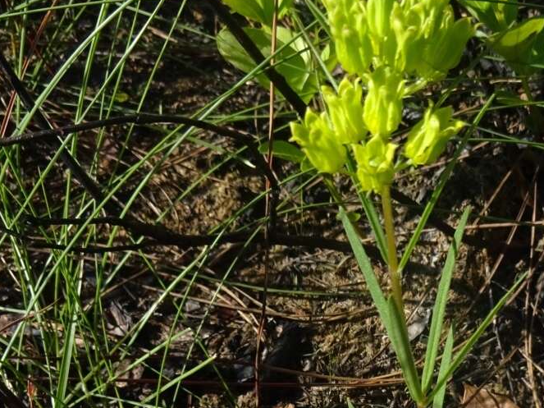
What gripper opening do I need for the slender lance-shaped leaf at (384, 310), in cm? Just the number.
0.6
need width of the narrow green leaf at (443, 303)
[cm] Just the number.
0.4
Give me the longest visible dimension of the narrow green leaf at (443, 303). [cm] Just the number.
6.7
What size is the slender lance-shaped leaf at (384, 310) along its longest edge, in cm? Just the number.
7.0
